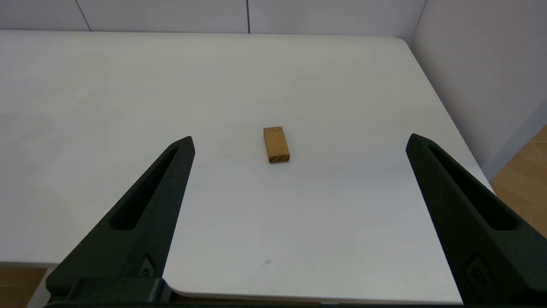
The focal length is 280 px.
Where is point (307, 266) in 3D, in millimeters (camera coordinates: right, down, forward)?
(35, 118, 294)

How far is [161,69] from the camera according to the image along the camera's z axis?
57.0 cm

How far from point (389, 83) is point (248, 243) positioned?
42.0cm

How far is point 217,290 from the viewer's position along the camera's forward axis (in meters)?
0.277

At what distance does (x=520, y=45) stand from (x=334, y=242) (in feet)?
1.209

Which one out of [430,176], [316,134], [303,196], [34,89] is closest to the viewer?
[430,176]

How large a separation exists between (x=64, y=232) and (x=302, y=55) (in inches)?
20.94

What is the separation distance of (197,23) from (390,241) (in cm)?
62.7

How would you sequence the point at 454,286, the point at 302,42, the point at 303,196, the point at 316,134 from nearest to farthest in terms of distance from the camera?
the point at 454,286, the point at 303,196, the point at 316,134, the point at 302,42

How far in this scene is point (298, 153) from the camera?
40.9 centimetres

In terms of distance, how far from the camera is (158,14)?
0.648 metres

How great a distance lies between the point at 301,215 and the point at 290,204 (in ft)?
0.066

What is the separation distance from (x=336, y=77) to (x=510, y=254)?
0.524 meters

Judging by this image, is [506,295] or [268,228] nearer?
[506,295]

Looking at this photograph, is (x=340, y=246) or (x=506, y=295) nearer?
(x=506, y=295)

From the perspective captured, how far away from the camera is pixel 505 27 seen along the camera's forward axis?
399mm

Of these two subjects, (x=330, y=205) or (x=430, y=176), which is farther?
(x=330, y=205)

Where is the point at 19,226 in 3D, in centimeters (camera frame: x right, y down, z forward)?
(-29.8, 8.3, 32.2)

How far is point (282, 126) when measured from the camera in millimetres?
422

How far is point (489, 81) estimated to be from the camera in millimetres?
425

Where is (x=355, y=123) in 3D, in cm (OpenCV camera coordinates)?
(13.6, -5.3, 45.6)

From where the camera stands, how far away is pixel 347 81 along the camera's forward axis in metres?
0.544

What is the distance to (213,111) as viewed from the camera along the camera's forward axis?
0.474 metres
